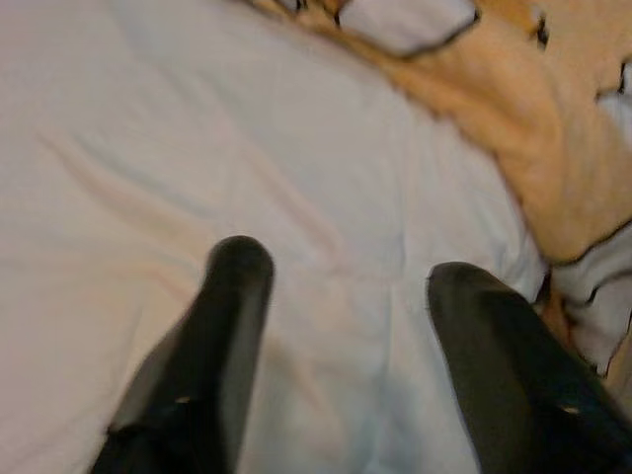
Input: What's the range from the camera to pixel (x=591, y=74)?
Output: Close to 40.7 cm.
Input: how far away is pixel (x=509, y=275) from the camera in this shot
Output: It's 28.1 cm away.
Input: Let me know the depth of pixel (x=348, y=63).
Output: About 35.8 cm.
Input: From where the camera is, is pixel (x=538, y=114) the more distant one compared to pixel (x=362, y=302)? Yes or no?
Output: Yes
